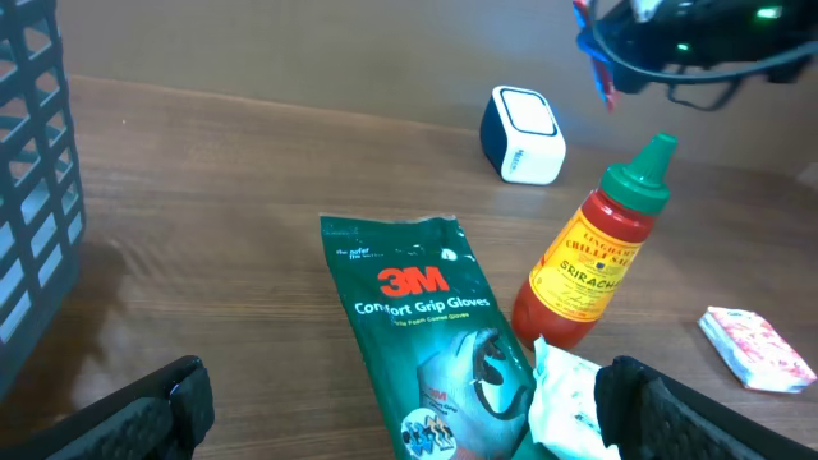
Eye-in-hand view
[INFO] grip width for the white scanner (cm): 11.5
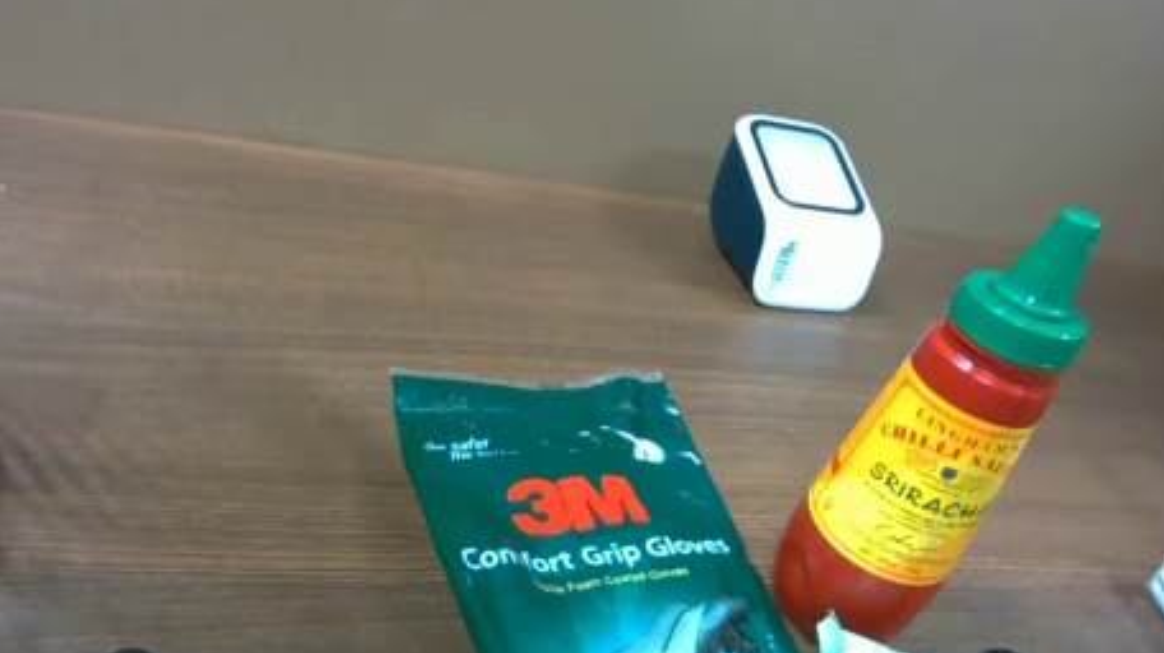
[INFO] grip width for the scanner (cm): 11.6
